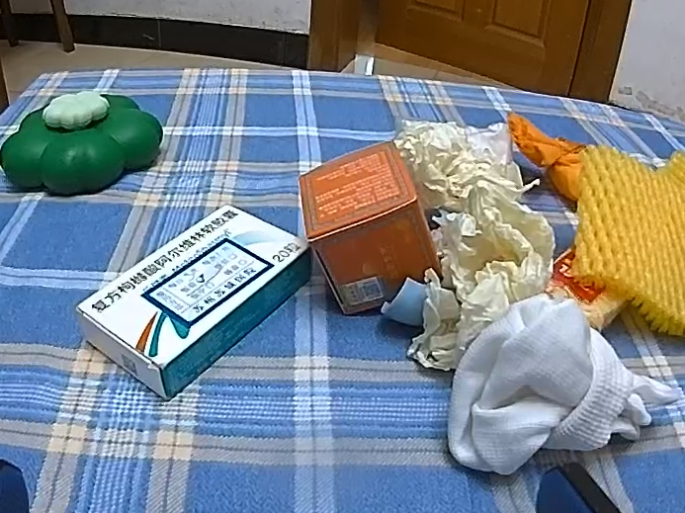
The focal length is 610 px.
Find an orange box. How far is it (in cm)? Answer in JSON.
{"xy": [368, 231], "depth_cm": 22.2}
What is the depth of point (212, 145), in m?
0.36
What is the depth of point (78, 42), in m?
2.21
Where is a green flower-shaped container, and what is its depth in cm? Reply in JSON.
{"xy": [82, 160], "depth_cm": 30.5}
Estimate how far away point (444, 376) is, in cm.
22.6
